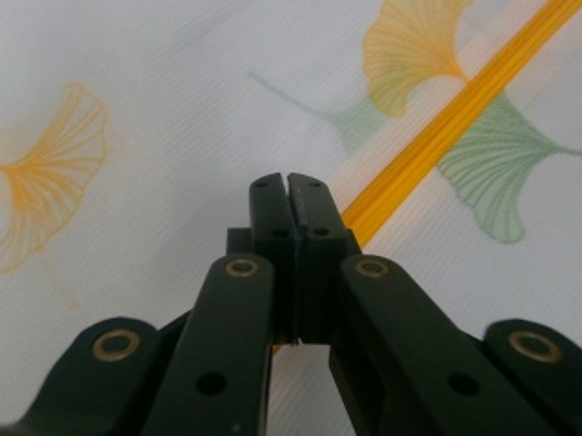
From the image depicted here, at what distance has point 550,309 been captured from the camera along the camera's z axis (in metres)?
0.114

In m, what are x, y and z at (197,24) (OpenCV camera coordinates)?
(-0.031, -0.063, 0.127)

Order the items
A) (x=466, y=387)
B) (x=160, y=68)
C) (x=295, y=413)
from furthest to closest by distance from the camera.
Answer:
(x=160, y=68)
(x=295, y=413)
(x=466, y=387)

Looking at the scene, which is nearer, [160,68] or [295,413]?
[295,413]

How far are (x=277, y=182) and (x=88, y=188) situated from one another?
58 mm

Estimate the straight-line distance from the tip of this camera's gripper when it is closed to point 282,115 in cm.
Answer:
3.1

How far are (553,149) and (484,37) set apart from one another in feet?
0.143

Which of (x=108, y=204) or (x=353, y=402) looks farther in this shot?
(x=108, y=204)

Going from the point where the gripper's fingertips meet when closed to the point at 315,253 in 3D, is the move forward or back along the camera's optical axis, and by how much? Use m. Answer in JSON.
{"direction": "back", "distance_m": 0.031}

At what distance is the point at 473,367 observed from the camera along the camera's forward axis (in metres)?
0.054

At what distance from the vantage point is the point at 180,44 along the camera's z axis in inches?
4.89

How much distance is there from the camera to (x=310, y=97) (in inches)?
4.90

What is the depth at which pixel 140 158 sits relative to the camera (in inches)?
4.49

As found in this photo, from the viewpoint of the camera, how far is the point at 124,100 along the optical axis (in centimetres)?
11.8

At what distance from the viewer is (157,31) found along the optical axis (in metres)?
0.125

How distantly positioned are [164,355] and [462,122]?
111 millimetres

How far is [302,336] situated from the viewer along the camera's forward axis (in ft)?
0.271

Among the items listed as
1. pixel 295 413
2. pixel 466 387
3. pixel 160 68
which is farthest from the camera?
pixel 160 68

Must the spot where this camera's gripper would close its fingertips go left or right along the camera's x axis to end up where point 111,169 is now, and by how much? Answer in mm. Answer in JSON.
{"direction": "left", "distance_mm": 49}

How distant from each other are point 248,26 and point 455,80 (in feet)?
0.228

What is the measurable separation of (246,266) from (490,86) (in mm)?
105

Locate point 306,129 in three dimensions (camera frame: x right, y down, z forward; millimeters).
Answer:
(4, -27, 122)

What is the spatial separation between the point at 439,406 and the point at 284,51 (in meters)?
0.112

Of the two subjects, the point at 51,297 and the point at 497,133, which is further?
the point at 497,133

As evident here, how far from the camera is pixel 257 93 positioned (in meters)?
0.123

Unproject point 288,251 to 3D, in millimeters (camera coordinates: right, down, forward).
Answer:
(-1, 7, 78)

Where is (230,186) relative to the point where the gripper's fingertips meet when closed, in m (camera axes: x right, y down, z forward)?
(-0.014, -0.005, 0.007)
